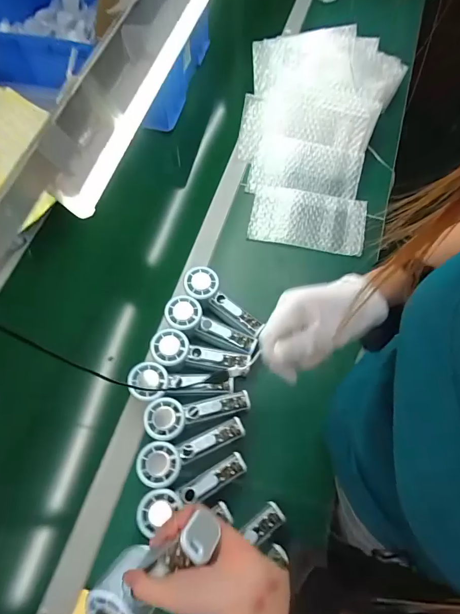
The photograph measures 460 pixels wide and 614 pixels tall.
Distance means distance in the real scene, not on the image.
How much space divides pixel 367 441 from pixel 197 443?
23.9cm

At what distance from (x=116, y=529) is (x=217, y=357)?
285mm

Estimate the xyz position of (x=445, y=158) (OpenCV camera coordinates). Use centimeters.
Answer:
(68.3, -46.9, 116.7)

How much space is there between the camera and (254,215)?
2.368 ft

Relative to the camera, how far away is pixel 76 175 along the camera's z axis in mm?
280

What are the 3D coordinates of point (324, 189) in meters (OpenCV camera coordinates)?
(0.188, -0.233, 0.731)

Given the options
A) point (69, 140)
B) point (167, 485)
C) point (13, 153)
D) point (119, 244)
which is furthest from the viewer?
point (119, 244)

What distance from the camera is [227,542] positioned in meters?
0.30

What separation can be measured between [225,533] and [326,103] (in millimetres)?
747

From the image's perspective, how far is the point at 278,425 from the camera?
590 millimetres

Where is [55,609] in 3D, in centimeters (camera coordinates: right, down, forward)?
(-22.7, 39.4, 46.3)

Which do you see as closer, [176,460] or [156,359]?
[176,460]

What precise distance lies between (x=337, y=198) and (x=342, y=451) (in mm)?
469

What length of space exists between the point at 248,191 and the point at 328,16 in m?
0.69

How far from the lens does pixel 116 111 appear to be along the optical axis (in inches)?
11.97

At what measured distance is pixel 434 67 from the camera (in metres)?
1.15

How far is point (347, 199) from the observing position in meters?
0.73

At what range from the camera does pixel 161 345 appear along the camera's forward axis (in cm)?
55.2

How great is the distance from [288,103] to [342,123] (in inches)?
4.47

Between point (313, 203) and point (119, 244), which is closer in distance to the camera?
point (313, 203)

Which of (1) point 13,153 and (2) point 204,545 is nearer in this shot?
(2) point 204,545

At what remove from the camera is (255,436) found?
58.5 cm

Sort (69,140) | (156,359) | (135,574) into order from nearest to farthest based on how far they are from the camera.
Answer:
1. (69,140)
2. (135,574)
3. (156,359)
